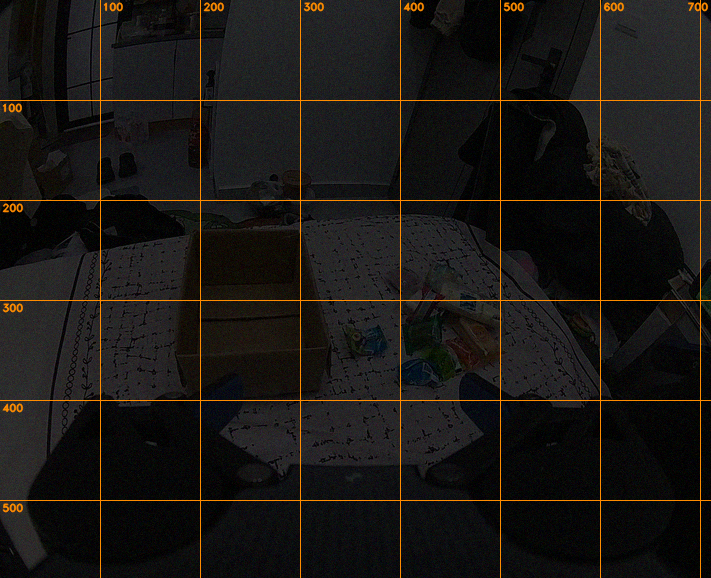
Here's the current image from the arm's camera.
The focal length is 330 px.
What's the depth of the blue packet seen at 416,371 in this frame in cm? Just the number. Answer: 40.7
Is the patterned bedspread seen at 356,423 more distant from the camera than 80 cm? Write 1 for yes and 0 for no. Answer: 0
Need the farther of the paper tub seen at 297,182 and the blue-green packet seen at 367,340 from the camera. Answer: paper tub
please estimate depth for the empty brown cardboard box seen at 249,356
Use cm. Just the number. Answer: 29.5
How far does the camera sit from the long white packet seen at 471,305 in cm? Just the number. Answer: 48.3
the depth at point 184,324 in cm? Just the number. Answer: 32.1
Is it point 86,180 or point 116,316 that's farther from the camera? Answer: point 86,180
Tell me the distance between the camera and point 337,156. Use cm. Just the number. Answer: 152.0
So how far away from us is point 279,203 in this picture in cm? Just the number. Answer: 138.0
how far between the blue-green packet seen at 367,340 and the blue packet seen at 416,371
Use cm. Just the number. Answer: 7.6
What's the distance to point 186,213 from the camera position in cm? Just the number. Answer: 132.4
